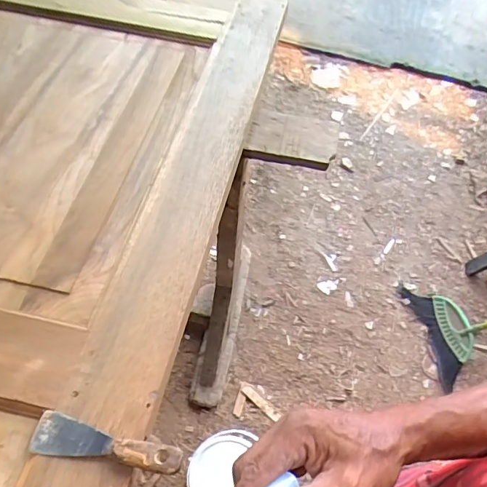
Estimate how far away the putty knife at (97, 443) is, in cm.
49.9
